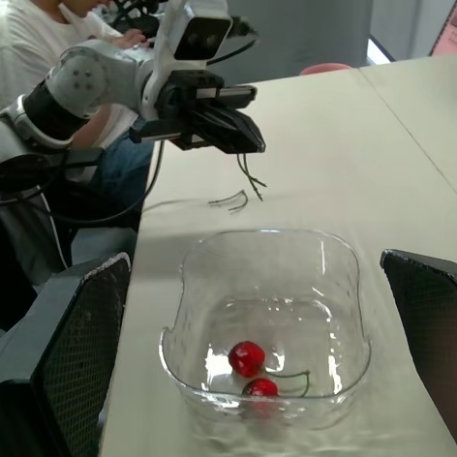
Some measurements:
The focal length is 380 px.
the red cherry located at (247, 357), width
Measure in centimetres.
About 2.9cm
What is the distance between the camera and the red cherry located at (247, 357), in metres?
About 0.314m
